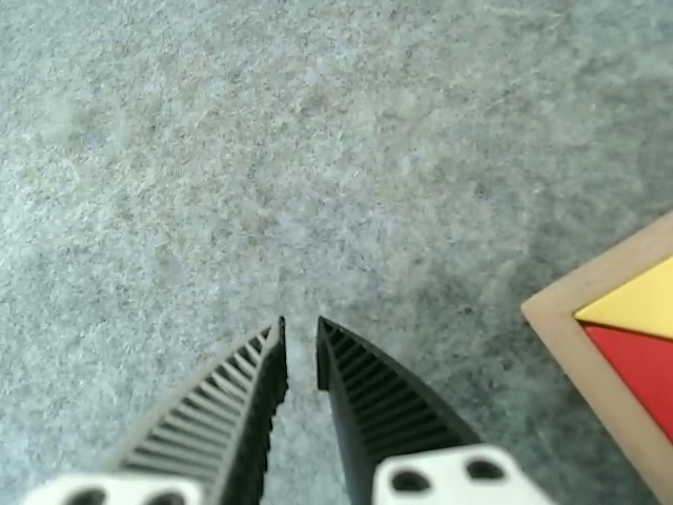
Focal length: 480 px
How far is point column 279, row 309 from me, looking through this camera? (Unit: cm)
16.3 cm
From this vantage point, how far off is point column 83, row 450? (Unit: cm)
17.3 cm
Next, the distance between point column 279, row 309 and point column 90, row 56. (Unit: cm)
14.2 cm
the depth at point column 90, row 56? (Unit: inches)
8.2 in
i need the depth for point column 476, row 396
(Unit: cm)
14.1 cm
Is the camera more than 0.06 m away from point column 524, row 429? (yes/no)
Yes
